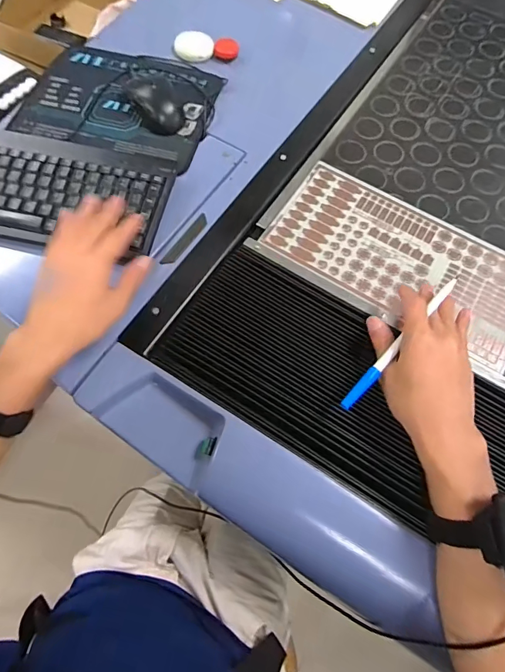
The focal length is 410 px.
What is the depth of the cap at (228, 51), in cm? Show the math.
Edges: (213, 49), (239, 49)
True span parallel to the image plane ≈ 4.3 cm
Span in pixels = 239 - 213 = 26 px
Distance = focal length × true span / span in pixels = 410 × 4.3 / 26 = 67.8 cm
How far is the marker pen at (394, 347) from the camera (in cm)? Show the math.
Edges: (458, 278), (342, 408)
True span parallel to the image plane ≈ 16.7 cm
Span in pixels = √((458 - 342)² + (408 - 278)²) = 174 px
Distance = focal length × true span / span in pixels = 410 × 16.7 / 174 = 39.4 cm
